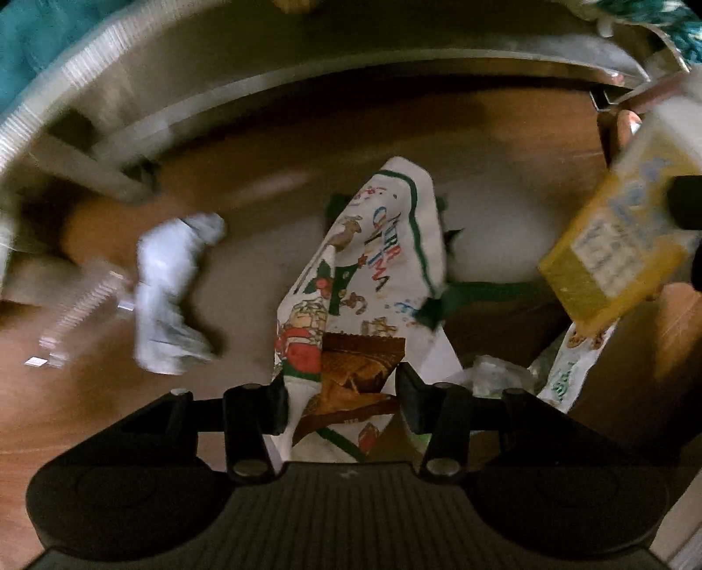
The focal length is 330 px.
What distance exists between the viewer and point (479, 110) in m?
0.29

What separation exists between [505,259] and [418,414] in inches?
9.68

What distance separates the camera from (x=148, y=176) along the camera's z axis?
243mm

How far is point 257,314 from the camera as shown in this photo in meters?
0.27

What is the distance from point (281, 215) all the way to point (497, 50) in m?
0.23

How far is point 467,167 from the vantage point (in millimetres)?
291

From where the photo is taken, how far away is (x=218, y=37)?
0.15 meters

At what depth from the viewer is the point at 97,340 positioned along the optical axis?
251 mm

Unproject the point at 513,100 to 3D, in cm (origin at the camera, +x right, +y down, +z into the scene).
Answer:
(19.0, -21.9, 29.7)

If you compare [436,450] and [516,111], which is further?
[516,111]

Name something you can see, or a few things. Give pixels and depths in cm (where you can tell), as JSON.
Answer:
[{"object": "cardboard box", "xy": [505, 316], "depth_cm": 29.8}, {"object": "brown wrapper", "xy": [356, 377], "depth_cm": 13.7}, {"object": "crumpled white tissue", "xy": [171, 289], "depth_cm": 24.3}, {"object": "clear plastic wrapper", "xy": [83, 311]}, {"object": "Christmas-print paper bag", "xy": [373, 272]}]

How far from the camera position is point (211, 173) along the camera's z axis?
26.3 cm

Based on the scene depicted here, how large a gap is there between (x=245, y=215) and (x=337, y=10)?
7.25 inches

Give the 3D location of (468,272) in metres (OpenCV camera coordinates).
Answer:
(0.112, -0.016, 0.293)

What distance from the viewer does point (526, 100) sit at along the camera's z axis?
0.981 feet

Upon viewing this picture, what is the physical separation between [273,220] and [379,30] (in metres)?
0.18

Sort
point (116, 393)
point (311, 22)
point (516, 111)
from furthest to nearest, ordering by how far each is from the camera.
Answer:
point (516, 111) > point (116, 393) > point (311, 22)

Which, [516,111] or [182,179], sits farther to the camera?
[516,111]
